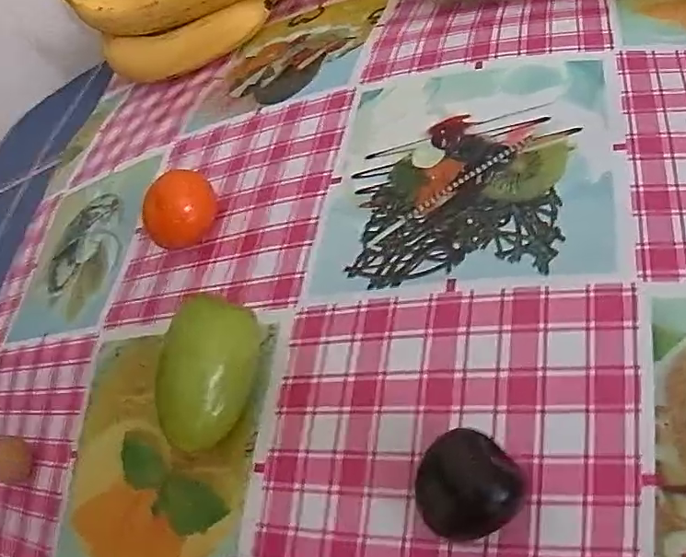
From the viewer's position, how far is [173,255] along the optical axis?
0.278 m

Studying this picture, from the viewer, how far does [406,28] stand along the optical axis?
0.294 meters

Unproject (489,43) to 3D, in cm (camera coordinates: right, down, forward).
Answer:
(6.3, -11.7, 25.4)

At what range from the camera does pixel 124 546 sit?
0.659 ft

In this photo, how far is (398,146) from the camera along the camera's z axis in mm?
241

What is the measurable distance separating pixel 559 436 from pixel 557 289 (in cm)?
4.9

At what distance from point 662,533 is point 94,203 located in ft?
1.196

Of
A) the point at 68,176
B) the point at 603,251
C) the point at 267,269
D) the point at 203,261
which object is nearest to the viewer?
the point at 603,251

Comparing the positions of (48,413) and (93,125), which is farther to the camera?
(93,125)

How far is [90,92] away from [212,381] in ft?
1.486

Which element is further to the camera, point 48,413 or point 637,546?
point 48,413

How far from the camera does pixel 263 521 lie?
0.578ft

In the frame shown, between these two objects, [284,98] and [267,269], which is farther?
[284,98]

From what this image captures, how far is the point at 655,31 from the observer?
216 mm

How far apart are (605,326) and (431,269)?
2.54 inches

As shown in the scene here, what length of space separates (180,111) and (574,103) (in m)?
0.252

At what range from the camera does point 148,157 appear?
0.344m

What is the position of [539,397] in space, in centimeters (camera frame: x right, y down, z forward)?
(5.7, 3.4, 15.5)

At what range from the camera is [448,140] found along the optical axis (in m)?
0.230

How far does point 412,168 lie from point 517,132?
4.5 centimetres

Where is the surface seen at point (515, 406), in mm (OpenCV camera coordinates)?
(50, 37, 157)

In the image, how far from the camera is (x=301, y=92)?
0.979 feet

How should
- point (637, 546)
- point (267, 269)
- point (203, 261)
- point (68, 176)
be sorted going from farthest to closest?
point (68, 176)
point (203, 261)
point (267, 269)
point (637, 546)
